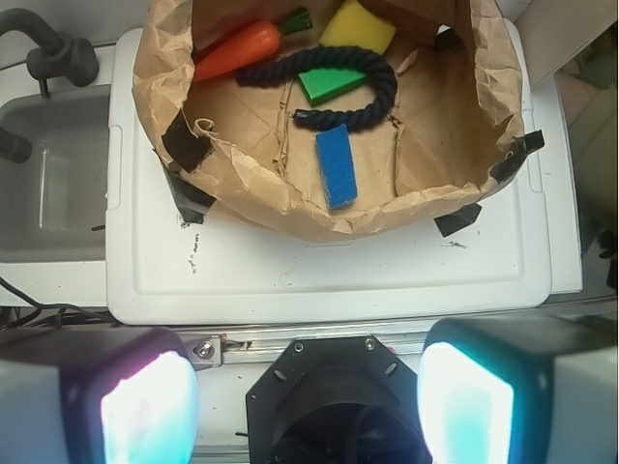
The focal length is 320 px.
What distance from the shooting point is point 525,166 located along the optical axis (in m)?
0.295

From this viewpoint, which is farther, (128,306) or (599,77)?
(599,77)

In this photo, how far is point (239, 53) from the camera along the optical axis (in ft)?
0.925

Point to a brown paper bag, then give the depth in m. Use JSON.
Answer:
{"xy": [232, 188], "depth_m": 0.180}

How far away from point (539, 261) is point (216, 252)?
303mm

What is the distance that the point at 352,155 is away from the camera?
0.924 ft

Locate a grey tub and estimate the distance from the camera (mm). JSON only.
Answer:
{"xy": [48, 173], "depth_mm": 332}

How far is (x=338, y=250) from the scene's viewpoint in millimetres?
291

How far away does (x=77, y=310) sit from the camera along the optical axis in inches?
12.03

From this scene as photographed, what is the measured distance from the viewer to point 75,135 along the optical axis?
0.331m

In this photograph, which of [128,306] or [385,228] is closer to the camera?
[385,228]

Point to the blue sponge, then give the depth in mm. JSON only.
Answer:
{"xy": [336, 164], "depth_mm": 278}

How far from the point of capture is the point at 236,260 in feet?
0.959

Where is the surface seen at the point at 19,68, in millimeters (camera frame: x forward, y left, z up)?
(329, 317, 195)

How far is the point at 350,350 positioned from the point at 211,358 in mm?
122

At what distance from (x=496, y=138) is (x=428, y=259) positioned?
120 mm

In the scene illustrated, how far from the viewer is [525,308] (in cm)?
28.7

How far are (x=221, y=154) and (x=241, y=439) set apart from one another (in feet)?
0.839

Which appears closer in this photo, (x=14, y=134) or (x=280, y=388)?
(x=280, y=388)

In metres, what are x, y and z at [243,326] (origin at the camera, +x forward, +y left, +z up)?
(0.288, 0.046, -0.081)
